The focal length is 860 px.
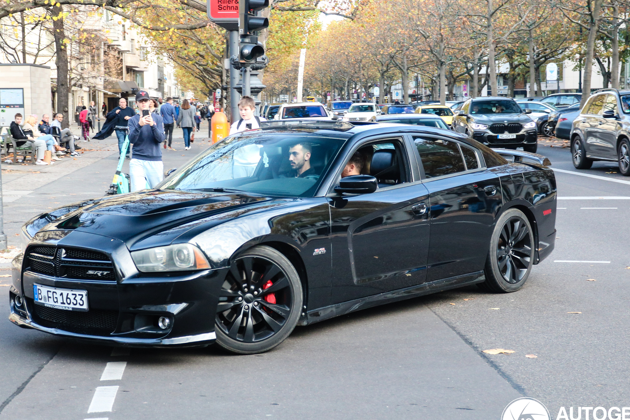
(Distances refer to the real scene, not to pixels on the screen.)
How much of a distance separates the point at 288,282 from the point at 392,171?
149 centimetres

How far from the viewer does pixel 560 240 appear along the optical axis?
33.7 feet

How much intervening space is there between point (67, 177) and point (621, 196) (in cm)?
1149

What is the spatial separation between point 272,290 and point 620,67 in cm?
7141

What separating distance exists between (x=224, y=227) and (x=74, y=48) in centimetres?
4980

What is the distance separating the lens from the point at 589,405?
4.43 meters

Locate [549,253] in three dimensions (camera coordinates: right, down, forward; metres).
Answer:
(2.12, 0.39, 7.84)

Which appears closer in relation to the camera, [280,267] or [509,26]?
[280,267]

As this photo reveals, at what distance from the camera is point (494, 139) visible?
83.4 ft

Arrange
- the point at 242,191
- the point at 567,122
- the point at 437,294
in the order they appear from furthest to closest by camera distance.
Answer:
the point at 567,122
the point at 437,294
the point at 242,191

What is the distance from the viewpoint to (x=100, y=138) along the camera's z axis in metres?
18.2

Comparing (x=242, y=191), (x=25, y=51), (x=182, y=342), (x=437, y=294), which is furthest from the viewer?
(x=25, y=51)

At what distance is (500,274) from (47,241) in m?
3.75

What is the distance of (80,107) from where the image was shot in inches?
2137

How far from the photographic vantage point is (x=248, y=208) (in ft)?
17.8

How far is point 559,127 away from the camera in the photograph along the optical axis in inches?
1203

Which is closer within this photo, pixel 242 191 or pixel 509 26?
pixel 242 191

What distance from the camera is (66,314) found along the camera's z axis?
16.9 feet

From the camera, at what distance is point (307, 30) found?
53020 mm

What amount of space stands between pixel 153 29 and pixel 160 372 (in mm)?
15778

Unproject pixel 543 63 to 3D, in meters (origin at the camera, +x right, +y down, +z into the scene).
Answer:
(17.33, -11.13, 65.34)

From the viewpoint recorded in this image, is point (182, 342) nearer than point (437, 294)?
Yes

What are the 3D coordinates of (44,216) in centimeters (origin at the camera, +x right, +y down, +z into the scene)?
(-185, 4, 582)
